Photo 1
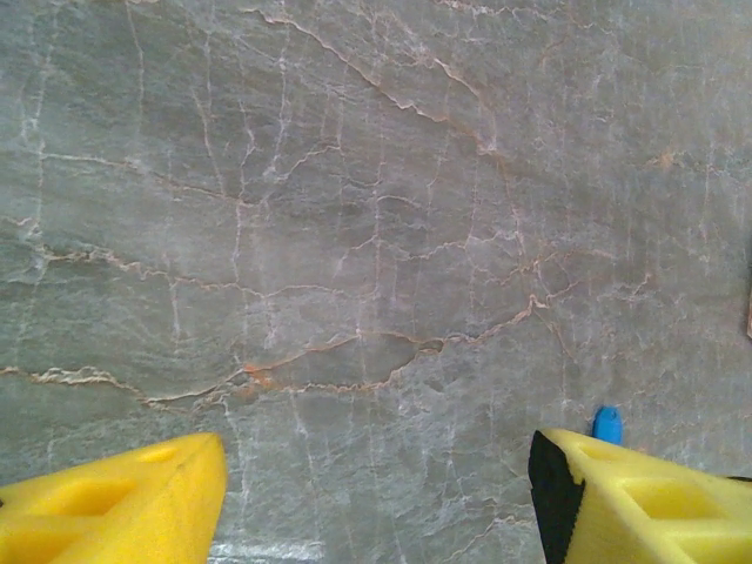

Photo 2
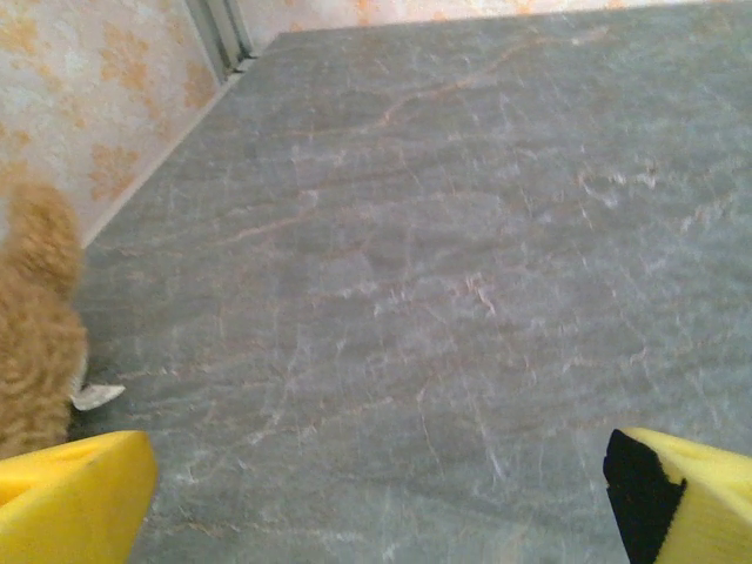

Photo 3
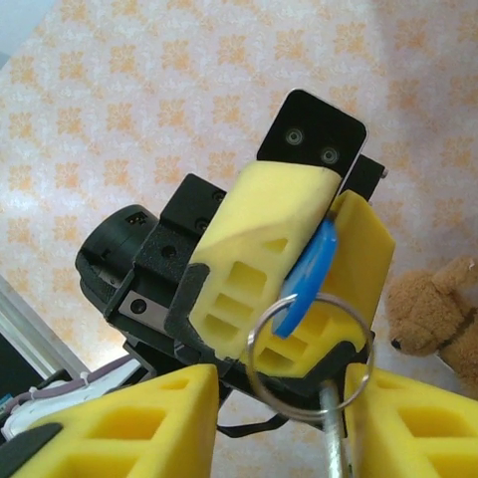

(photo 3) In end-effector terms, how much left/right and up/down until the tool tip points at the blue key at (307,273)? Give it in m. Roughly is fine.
0.00 m right; 0.03 m up.
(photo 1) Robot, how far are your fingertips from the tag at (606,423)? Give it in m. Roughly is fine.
0.18 m.
